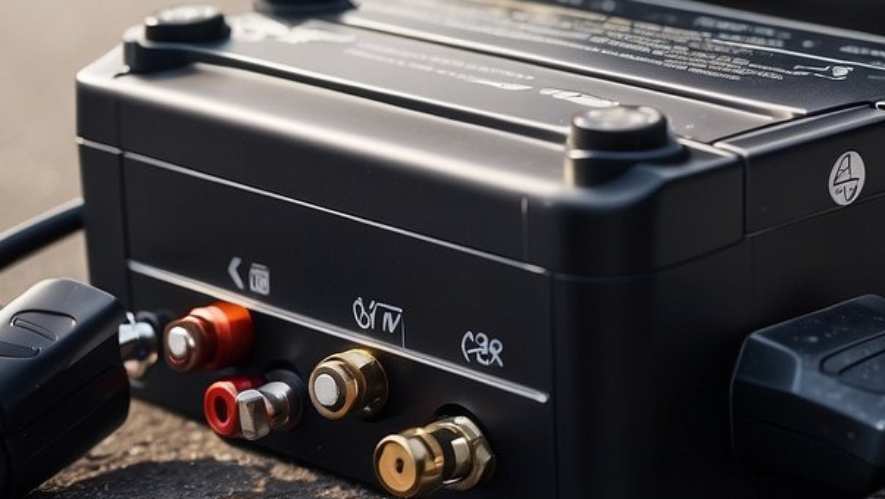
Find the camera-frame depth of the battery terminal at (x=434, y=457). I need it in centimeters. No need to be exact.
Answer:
Roughly 64 centimeters.
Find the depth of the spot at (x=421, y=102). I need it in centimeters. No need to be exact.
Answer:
Roughly 67 centimeters.
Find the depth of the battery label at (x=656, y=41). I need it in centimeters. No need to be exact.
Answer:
Roughly 73 centimeters.
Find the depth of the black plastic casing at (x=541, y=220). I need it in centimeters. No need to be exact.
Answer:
Roughly 62 centimeters.
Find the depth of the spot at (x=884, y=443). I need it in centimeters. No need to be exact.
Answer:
Roughly 63 centimeters.
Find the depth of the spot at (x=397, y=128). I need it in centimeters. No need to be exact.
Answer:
Roughly 66 centimeters.
